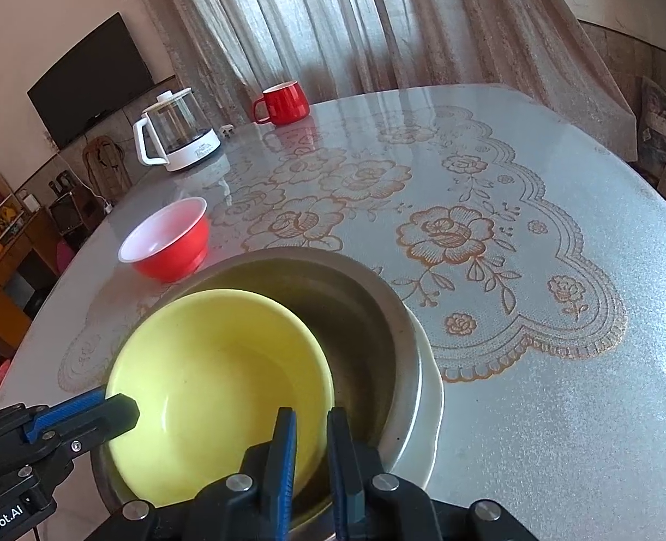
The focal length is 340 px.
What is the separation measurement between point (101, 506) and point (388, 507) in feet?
0.781

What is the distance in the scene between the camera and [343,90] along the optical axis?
5.375 feet

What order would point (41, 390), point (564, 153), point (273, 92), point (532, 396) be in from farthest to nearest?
1. point (273, 92)
2. point (564, 153)
3. point (41, 390)
4. point (532, 396)

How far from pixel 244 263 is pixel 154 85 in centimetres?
209.0

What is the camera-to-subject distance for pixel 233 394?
0.165 metres

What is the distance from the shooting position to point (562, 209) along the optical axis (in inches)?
11.03

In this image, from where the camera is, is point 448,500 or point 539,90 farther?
point 539,90

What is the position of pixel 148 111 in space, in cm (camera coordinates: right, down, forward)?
(-36.0, -34.2, 55.4)

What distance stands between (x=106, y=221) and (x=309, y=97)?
1.395m

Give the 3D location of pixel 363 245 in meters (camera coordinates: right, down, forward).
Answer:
(0.027, -0.022, 0.299)

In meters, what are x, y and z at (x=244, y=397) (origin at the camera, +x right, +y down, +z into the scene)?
(-0.046, 0.066, 0.162)

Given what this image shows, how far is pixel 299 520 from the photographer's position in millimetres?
91

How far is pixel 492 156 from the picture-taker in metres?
0.381

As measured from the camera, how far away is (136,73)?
1.534 m

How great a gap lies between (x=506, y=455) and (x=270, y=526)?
0.471 ft

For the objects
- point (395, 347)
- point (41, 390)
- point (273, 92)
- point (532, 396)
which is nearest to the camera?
point (395, 347)

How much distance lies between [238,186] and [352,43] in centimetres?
147.6

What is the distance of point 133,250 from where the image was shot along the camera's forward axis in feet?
1.110

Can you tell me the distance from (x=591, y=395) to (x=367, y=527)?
0.177m

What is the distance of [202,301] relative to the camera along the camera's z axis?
16.6cm

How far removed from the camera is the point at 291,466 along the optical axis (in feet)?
0.265

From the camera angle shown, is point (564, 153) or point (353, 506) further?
point (564, 153)
